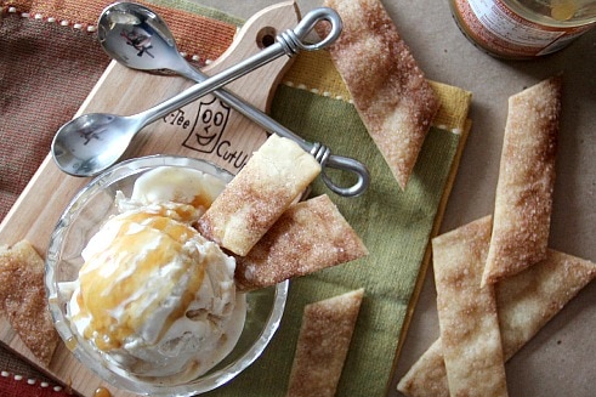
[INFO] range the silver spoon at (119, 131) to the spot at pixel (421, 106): 14.1cm
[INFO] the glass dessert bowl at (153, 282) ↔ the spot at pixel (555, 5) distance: 20.8cm
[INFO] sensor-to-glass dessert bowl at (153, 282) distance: 44.4cm
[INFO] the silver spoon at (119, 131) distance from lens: 50.5cm
